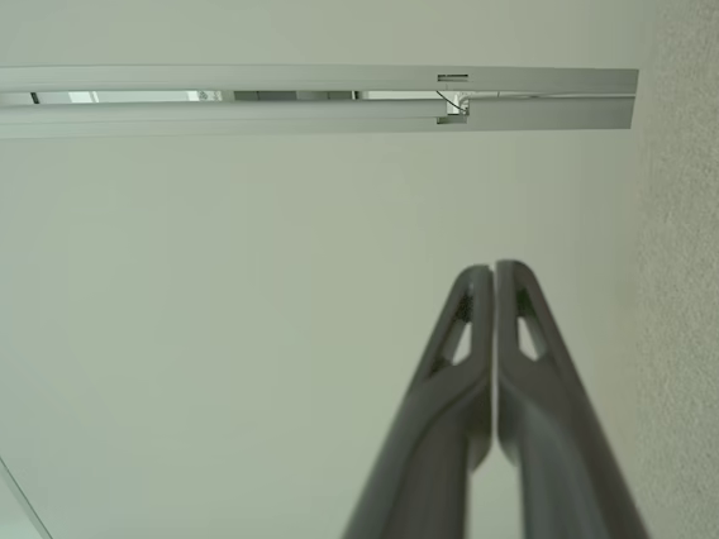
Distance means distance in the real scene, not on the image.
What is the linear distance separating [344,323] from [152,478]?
502 mm

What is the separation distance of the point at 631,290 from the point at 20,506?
3.918 feet

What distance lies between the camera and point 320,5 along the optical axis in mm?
675

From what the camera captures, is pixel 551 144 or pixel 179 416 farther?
pixel 179 416

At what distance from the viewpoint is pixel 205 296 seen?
0.93 metres

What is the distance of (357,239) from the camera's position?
84.8 cm

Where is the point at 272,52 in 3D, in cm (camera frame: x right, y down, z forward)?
(-9.5, -24.3, 71.3)

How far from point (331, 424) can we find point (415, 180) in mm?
477

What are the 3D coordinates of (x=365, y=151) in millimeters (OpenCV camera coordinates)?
(8, -145, 769)

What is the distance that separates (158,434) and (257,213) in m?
0.48

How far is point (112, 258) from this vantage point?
906mm

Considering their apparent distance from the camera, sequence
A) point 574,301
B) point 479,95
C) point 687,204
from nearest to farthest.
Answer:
point 687,204, point 479,95, point 574,301

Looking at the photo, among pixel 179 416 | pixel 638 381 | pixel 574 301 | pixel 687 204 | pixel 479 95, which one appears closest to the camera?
pixel 687 204

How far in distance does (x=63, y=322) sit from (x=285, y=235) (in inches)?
14.37

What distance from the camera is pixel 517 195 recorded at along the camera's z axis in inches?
30.78

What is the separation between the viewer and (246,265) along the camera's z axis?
0.89m

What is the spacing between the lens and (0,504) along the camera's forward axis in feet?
3.99

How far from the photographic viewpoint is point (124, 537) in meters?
1.29

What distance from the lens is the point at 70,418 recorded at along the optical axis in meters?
1.11

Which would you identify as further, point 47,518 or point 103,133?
point 47,518

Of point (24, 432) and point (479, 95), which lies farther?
point (24, 432)

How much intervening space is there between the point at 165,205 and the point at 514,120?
45.5 centimetres

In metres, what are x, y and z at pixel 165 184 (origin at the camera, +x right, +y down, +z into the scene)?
(-0.238, -0.108, 0.829)
